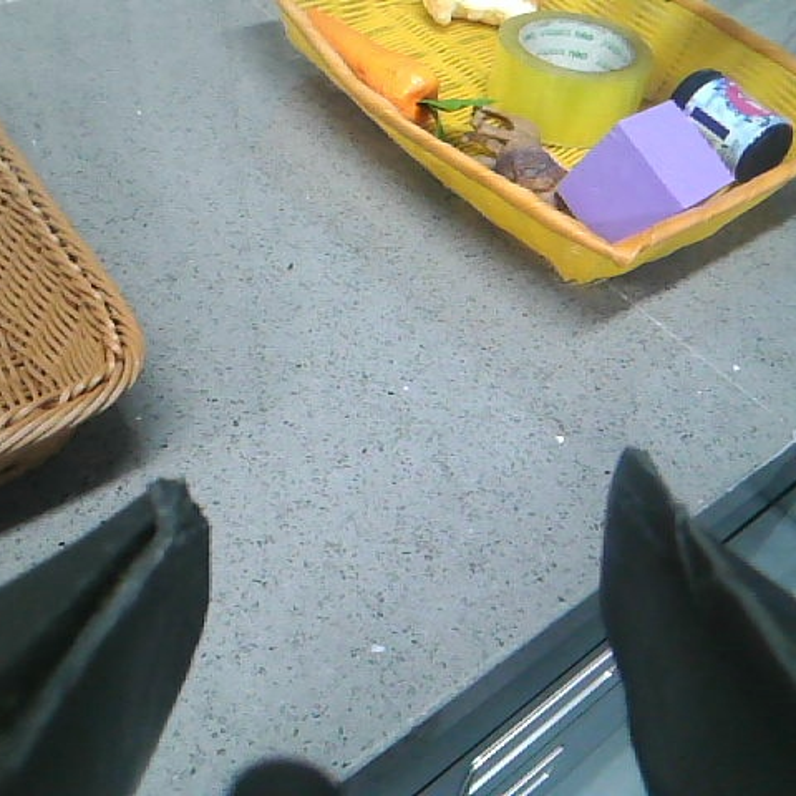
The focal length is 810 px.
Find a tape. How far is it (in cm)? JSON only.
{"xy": [569, 73], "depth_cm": 53.9}
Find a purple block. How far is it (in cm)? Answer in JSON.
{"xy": [654, 166], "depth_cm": 43.3}
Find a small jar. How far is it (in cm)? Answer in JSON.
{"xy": [750, 136], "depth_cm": 53.0}
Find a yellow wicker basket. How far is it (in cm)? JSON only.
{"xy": [17, 339], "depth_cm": 38.1}
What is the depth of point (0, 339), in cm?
38.2
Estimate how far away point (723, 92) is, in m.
0.553
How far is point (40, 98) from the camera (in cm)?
55.8
